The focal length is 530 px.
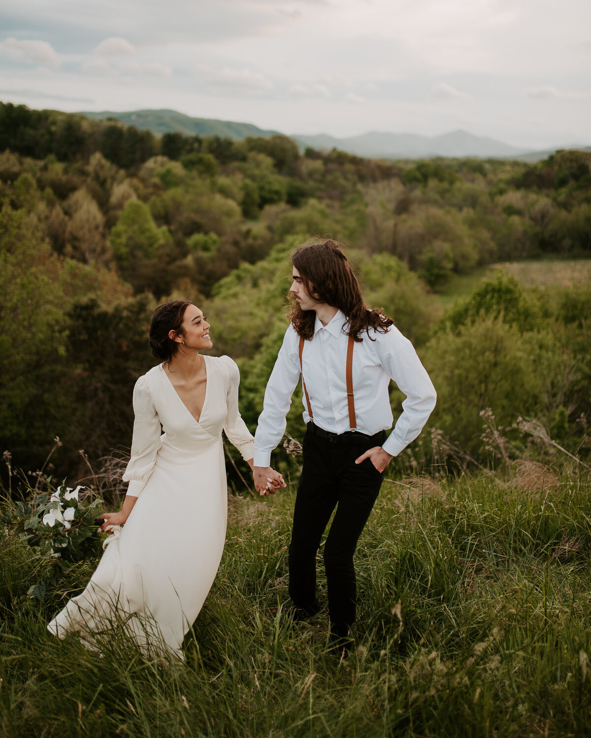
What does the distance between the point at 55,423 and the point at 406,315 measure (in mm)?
19161

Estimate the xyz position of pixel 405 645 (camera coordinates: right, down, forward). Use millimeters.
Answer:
(488, 1228, 2365)

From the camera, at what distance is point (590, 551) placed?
2.99 metres

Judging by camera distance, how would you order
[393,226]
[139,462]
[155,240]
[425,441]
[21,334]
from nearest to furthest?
1. [139,462]
2. [425,441]
3. [21,334]
4. [155,240]
5. [393,226]

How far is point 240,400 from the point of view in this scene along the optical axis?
74.6 ft

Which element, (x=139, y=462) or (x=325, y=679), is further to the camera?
(x=139, y=462)

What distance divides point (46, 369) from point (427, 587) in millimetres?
19815

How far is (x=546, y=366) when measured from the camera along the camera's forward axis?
1939cm

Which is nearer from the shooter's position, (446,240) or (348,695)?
(348,695)

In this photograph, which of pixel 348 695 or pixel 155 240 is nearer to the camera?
pixel 348 695

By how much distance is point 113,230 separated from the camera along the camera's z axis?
1630 inches

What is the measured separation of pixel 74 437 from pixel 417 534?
52.5 feet

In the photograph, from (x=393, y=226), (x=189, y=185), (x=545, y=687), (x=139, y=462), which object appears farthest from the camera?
(x=189, y=185)

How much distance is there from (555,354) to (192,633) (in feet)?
68.8

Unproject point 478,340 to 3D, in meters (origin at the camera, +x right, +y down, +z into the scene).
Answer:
(6.78, -1.07, 19.73)

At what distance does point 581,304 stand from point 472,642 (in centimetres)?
2883

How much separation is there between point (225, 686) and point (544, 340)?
2229 centimetres

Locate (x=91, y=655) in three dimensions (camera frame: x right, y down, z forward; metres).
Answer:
(-0.81, 1.13, 2.11)

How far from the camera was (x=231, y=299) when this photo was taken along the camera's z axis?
32.7m

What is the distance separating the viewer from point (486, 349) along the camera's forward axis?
64.4 feet

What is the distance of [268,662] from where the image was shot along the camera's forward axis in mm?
2117

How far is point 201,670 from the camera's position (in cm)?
220

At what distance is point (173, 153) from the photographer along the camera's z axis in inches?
2945
